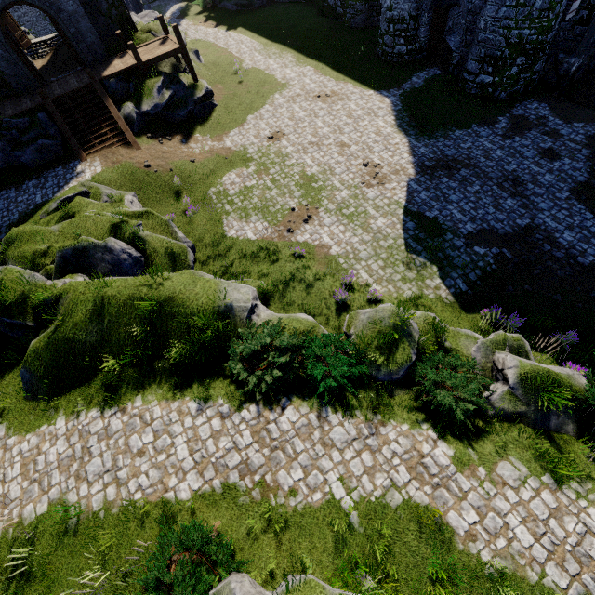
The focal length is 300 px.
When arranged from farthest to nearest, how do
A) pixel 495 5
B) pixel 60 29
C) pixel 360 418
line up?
pixel 60 29 > pixel 495 5 > pixel 360 418

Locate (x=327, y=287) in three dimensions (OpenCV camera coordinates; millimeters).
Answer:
(1256, -406, 12367)

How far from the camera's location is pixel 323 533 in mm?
6605

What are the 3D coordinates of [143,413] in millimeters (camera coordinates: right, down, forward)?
(-4202, 3161, 8125)

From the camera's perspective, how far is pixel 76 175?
16.9 m

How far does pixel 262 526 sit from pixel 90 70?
2524 centimetres

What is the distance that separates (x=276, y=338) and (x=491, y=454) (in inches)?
242

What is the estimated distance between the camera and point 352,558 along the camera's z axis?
6.14m

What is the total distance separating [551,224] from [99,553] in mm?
19198

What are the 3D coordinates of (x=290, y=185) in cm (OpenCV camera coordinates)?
(-39, -629, 1670)

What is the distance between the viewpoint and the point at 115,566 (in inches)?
229

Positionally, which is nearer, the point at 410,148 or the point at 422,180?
the point at 422,180

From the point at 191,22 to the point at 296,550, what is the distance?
49276mm

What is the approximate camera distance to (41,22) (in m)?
41.8

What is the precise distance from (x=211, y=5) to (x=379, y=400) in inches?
1992

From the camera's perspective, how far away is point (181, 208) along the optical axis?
1694 centimetres

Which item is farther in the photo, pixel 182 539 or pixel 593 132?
pixel 593 132

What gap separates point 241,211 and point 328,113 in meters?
9.97

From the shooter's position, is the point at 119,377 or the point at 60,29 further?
the point at 60,29

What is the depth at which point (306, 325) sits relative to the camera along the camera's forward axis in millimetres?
9500

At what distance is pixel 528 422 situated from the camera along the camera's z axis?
7.62m

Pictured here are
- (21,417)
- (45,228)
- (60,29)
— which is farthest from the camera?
(60,29)

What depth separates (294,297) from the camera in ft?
40.1
